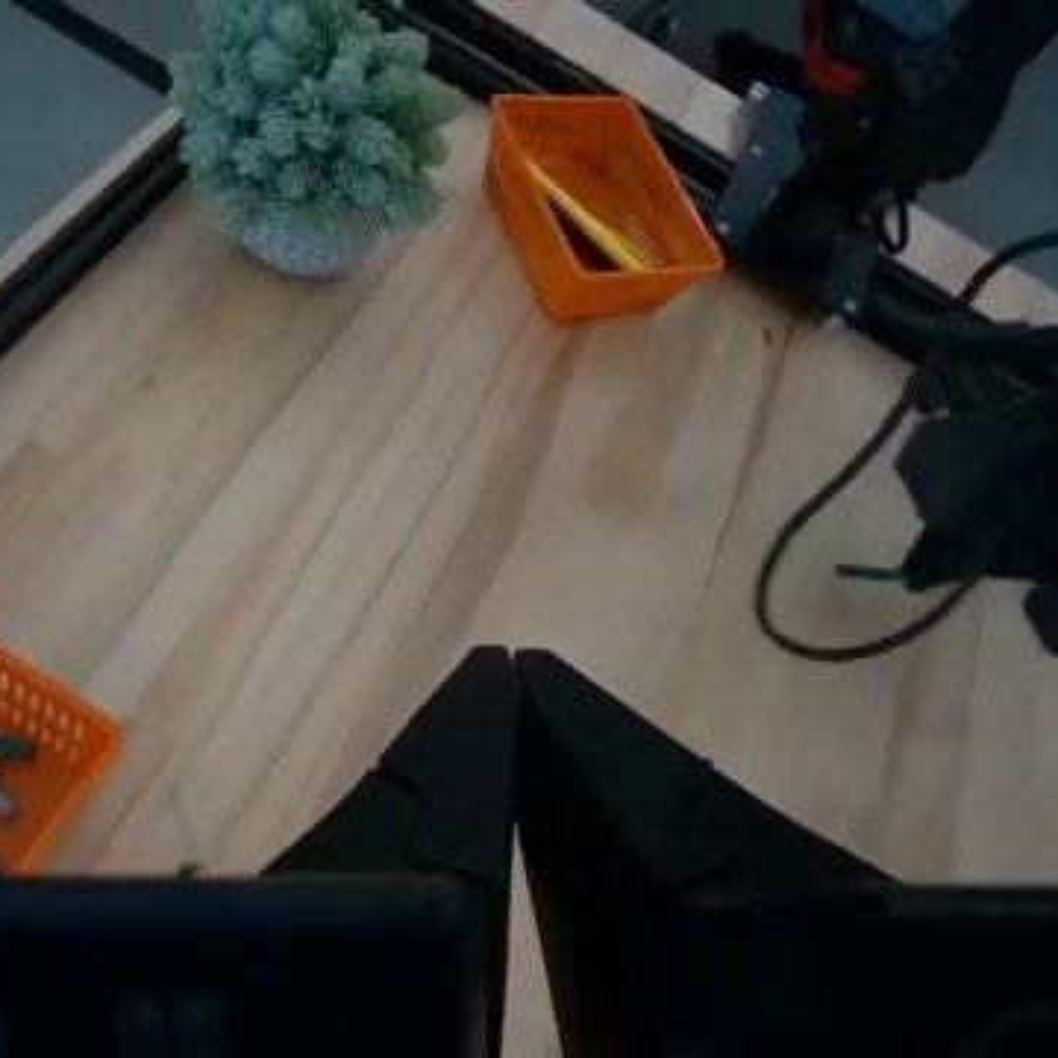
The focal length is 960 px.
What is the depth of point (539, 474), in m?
0.556
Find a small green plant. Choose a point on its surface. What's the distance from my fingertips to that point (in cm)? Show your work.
Where the fingertips would meet: at (526, 704), depth ≈ 11.0 cm
Small green plant: at (310, 101), depth ≈ 46.0 cm
Ahead = object depth − fingertip depth = 46.0 − 11.0 = 35.0 cm
Right of the fingertips ≈ -7.2 cm
Down from the fingertips ≈ -23.1 cm
Distance = √(ahead² + right² + down²) = √(35.0² + (-7.2)² + (-23.1)²) = 42.5 cm
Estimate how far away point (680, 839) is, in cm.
6.4
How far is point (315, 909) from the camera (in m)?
0.035
